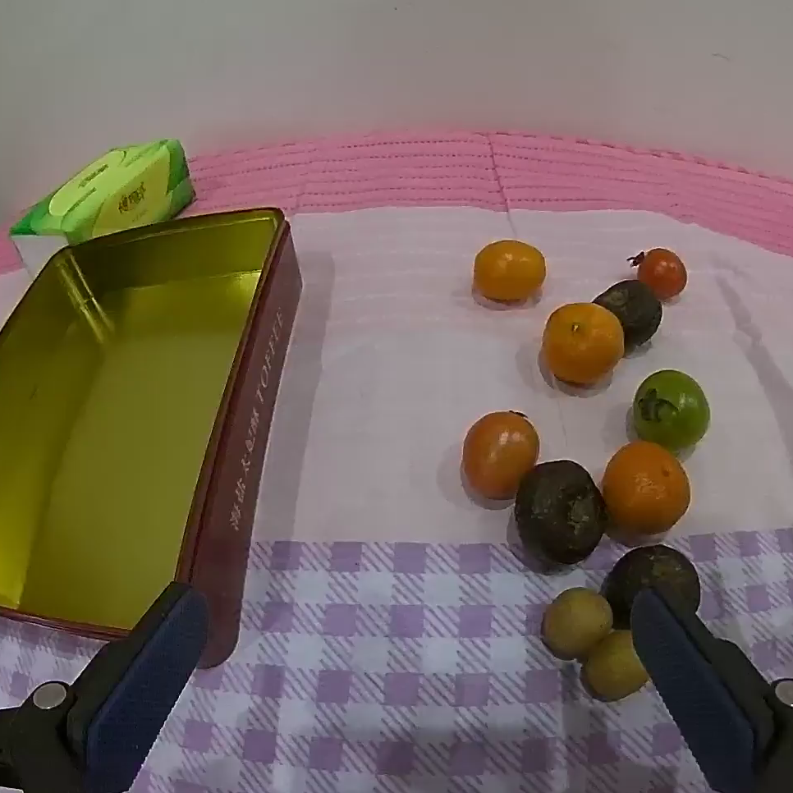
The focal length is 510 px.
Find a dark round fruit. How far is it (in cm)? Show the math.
Location: (556, 502)
Endpoints: (556, 461), (563, 564)
Span in the image = √((563 - 556)² + (564 - 461)²) = 103 px
True span ≈ 3.9 cm
Distance = focal length × true span / span in the image = 510 × 3.9 / 103 = 19.3 cm
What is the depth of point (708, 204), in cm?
35.4
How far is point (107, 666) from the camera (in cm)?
7.0
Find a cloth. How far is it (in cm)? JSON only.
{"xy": [388, 769], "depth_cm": 15.1}
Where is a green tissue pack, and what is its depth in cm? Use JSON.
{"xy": [128, 187], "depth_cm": 29.6}
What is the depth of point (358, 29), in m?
0.329
